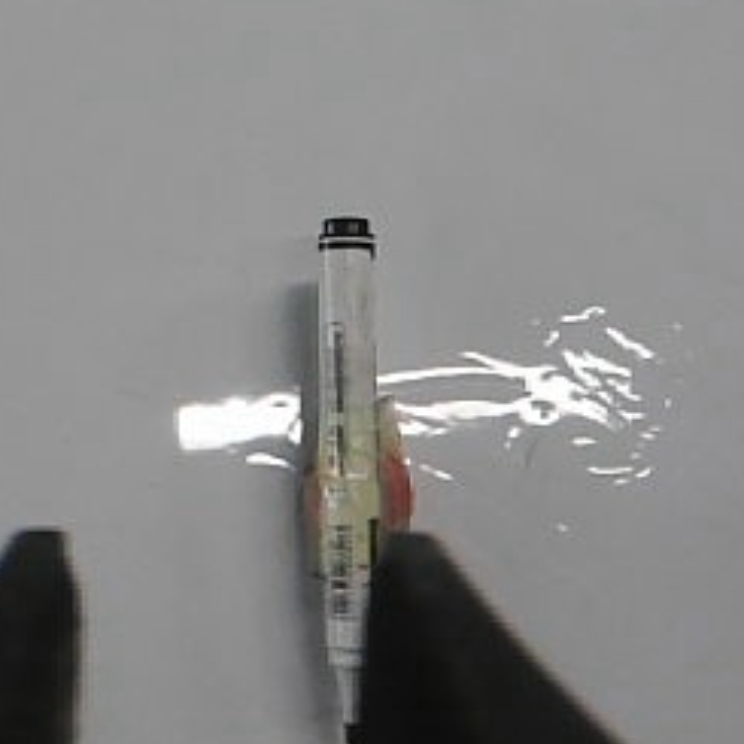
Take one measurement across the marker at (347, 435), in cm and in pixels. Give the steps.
Physical size ~ 13.6 cm
Opposite edges: (347, 217), (347, 736)
Size in pixels = 736 - 217 = 519 px
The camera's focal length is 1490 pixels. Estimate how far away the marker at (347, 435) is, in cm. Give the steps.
Distance from the camera = focal length * physical size / size in pixels = 1490 * 13.6 / 519 = 39.0 cm
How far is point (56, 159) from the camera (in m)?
0.424
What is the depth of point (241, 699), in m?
0.400
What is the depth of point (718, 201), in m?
0.438
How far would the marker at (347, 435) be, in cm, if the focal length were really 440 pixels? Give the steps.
Distance from the camera = focal length * physical size / size in pixels = 440 * 13.6 / 519 = 11.5 cm
